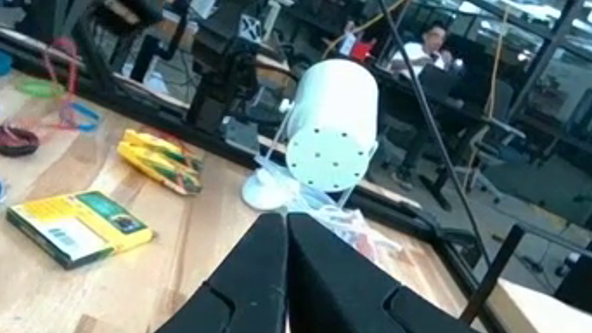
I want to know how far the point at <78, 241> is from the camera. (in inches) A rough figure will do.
16 in
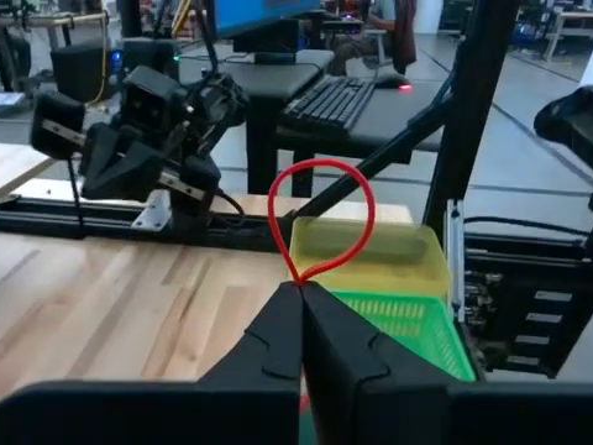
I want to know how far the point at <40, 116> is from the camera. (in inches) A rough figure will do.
14 in
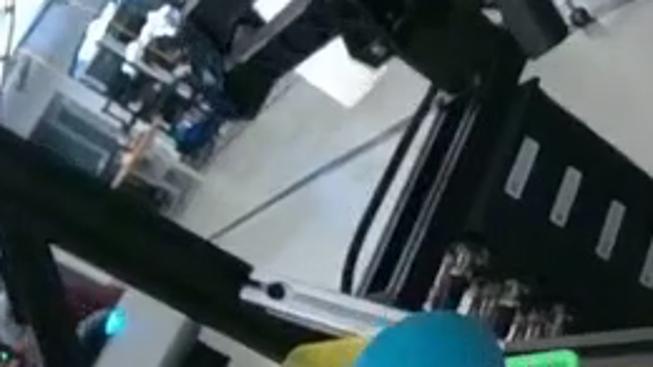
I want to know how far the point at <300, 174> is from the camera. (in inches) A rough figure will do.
178 in
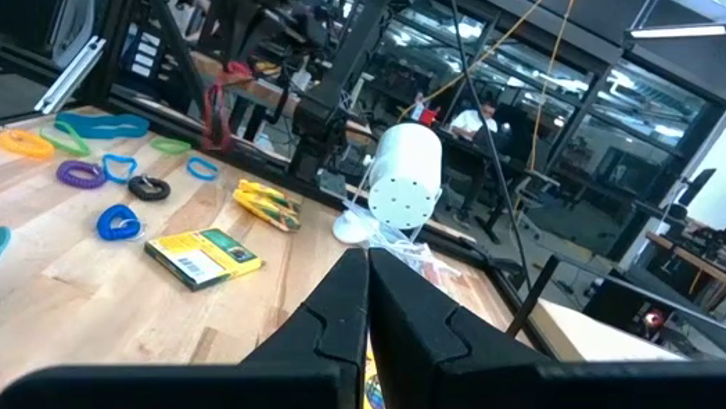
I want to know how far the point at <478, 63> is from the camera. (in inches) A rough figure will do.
152 in
